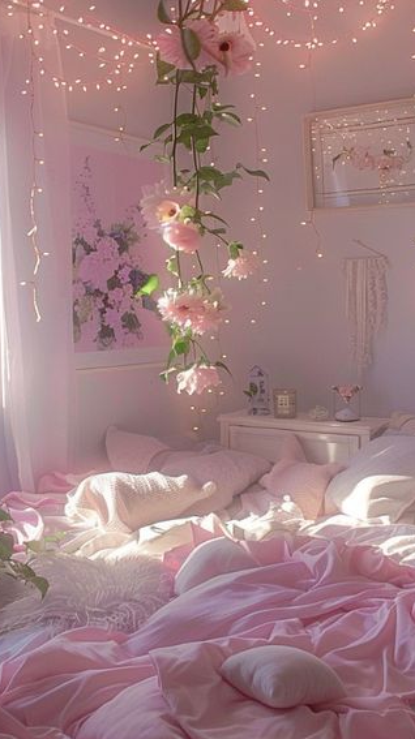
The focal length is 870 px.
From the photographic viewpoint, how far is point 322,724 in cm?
136

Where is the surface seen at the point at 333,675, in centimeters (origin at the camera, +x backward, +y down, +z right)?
(-142, 50, 20)

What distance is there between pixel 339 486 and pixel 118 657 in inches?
59.2

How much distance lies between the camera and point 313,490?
3074 mm

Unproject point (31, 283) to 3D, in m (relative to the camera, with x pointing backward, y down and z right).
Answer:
(-3.05, -0.30, -0.62)

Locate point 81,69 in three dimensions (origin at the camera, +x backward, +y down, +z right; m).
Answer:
(-3.54, -1.24, -0.52)

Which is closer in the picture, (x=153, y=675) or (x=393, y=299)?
(x=153, y=675)

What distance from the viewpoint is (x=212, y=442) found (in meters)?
3.99

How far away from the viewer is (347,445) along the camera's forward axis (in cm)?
338

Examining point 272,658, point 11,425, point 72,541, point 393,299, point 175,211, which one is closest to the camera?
point 175,211

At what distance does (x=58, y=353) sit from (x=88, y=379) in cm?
36

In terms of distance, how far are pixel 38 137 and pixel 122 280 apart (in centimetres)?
76

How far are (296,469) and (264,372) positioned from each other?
72 centimetres

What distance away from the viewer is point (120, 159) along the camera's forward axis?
371 centimetres

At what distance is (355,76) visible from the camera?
368 centimetres

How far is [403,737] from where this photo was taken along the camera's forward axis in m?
1.35

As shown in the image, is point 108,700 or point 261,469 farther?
point 261,469

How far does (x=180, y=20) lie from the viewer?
0.94 metres

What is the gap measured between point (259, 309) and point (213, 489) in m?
1.35

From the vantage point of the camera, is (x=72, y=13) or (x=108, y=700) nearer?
(x=108, y=700)

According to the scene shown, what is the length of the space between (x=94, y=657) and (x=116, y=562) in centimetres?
55

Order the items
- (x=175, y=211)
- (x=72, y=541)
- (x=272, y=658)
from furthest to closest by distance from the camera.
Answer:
(x=72, y=541), (x=272, y=658), (x=175, y=211)

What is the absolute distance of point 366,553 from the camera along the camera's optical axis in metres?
2.10
